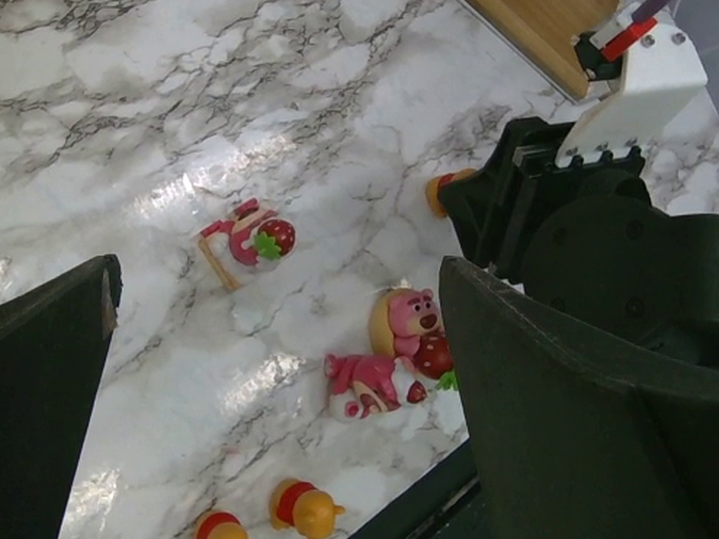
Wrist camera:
sideways offset the small orange bear located at (299, 507) vs gripper
0.2 inches to the right
